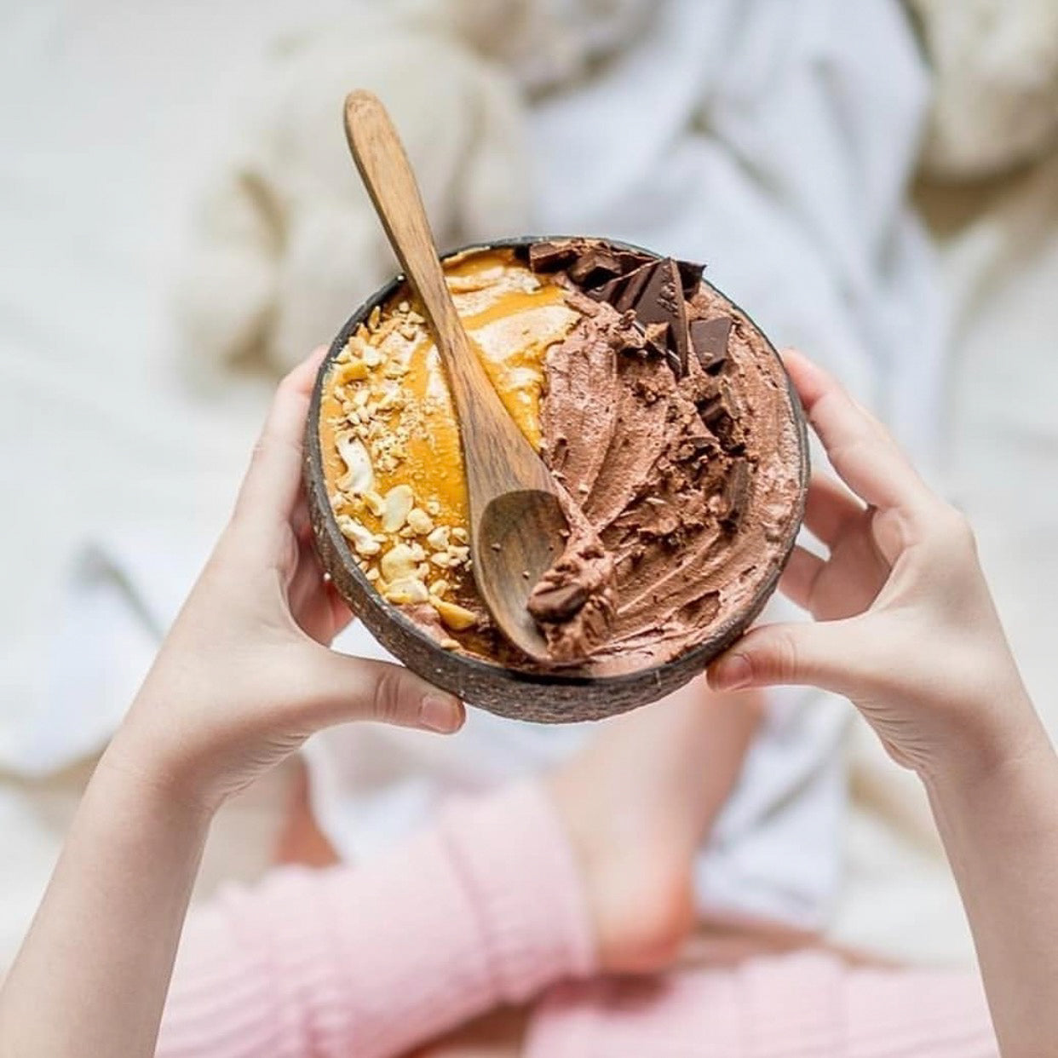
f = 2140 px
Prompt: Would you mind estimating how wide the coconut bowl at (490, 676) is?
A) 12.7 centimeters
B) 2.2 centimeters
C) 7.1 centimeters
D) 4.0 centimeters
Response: A) 12.7 centimeters

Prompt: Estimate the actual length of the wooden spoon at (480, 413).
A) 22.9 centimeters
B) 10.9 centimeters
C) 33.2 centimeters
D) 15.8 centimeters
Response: D) 15.8 centimeters

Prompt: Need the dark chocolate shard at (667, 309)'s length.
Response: 3.2 centimeters.

